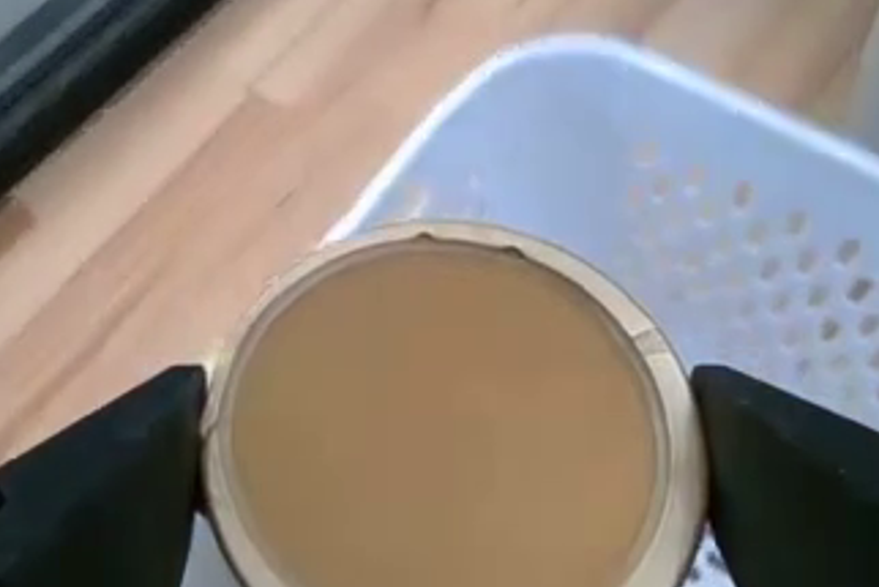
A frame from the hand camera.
Input: Whether the white basket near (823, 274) is to the gripper's right. Yes or no?
Output: yes
Input: what's the side-to-side gap from the fingers to the tan-lidded jar
Output: left: 0.1cm
Input: Given the gripper's current pointing direction, how far ahead of the fingertips is the white basket?
Output: around 6.6cm
